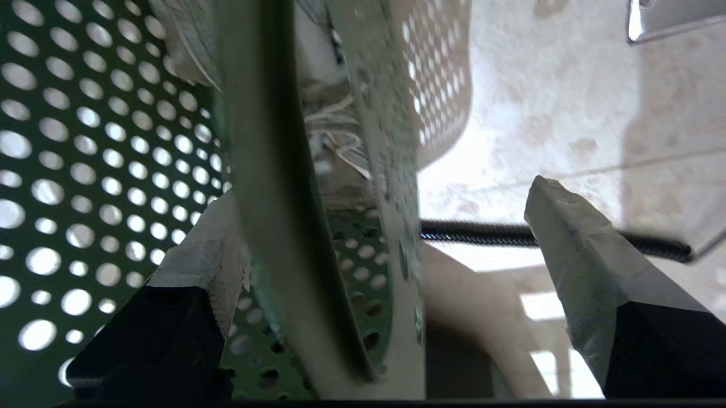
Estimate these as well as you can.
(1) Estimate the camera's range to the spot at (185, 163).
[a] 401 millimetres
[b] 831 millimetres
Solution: [a]
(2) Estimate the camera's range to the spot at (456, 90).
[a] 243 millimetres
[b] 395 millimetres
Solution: [b]
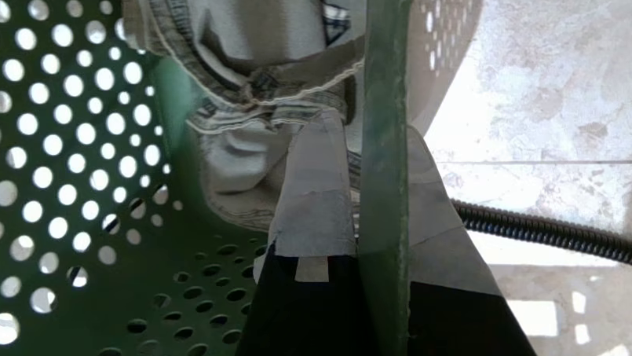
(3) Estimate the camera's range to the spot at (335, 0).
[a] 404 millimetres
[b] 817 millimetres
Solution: [a]
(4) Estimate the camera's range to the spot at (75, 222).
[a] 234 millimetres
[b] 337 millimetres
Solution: [b]
